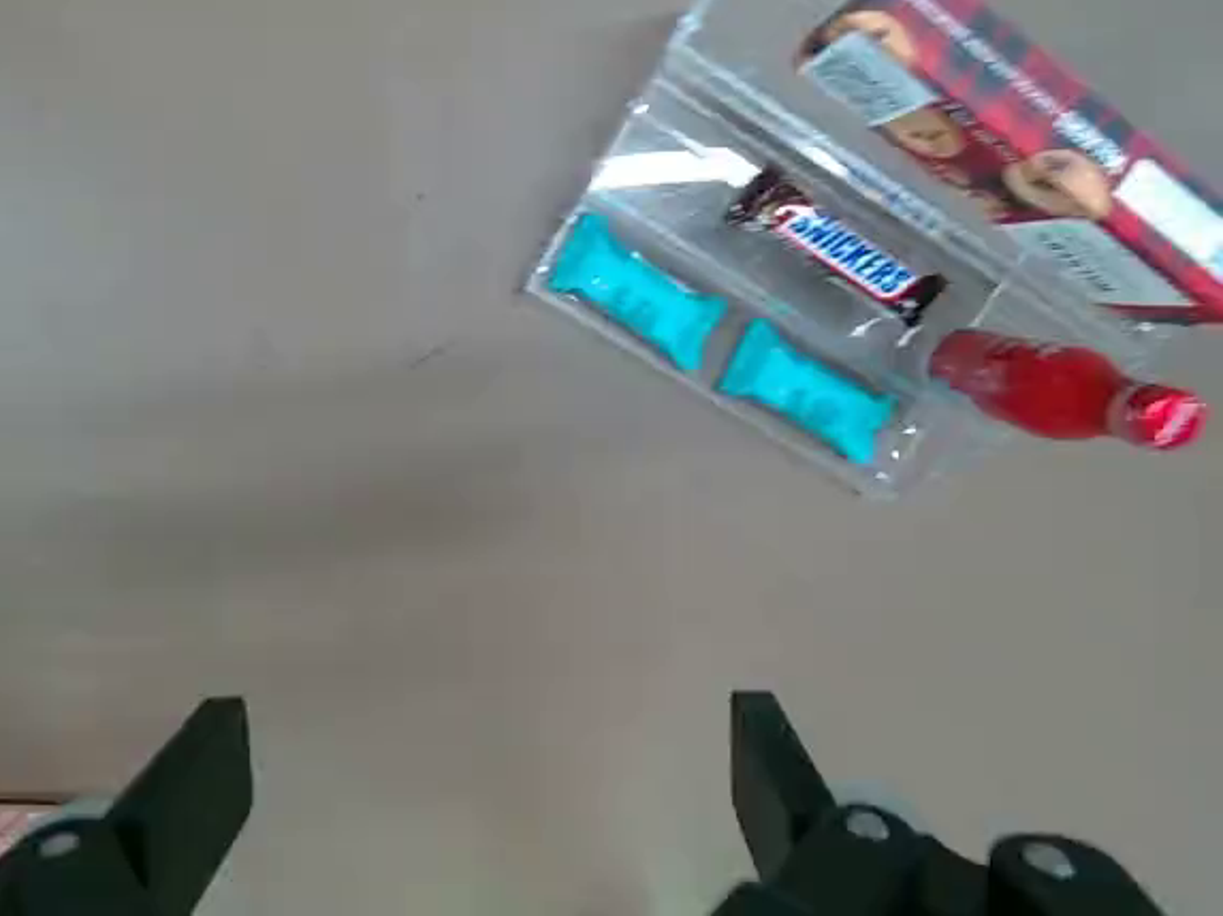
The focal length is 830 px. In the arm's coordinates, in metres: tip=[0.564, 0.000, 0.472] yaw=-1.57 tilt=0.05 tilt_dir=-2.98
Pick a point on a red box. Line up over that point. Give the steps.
Red box: at (940, 73)
Where the gripper would land: (528, 378)
Error right in the image: about 0.190 m
Error up in the image: about 0.165 m
Image right, in the arm's axes = (cos(yaw), sin(yaw)) = (cos(-1.57), sin(-1.57)) = (0.001, -1.000)
Image up, in the arm's axes = (-sin(yaw), cos(yaw)) = (1.000, 0.001)
Move = error right * image right + error up * image up = 0.190 * (0.001, -1.000) + 0.165 * (1.000, 0.001) = (0.165, -0.190) m
Goal = tip + move = (0.564, 0.000) + (0.165, -0.190) = (0.729, -0.190) m
Length of the move = sqrt(0.165^2 + (-0.190)^2) = 0.252 m
Lined up already (within 0.02 m)? 0.252 >= 0.02, so no
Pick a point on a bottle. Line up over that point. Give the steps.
Bottle: at (1055, 391)
Where the gripper would land: (528, 378)
Error right in the image: about 0.273 m
Error up in the image: about 0.015 m
Image right, in the arm's axes = (cos(yaw), sin(yaw)) = (cos(-1.57), sin(-1.57)) = (0.001, -1.000)
Image up, in the arm's axes = (-sin(yaw), cos(yaw)) = (1.000, 0.001)
Move = error right * image right + error up * image up = 0.273 * (0.001, -1.000) + 0.015 * (1.000, 0.001) = (0.015, -0.273) m
Goal = tip + move = (0.564, 0.000) + (0.015, -0.273) = (0.579, -0.273) m
Length of the move = sqrt(0.015^2 + (-0.273)^2) = 0.273 m
Lined up already (within 0.02 m)? 0.273 >= 0.02, so no
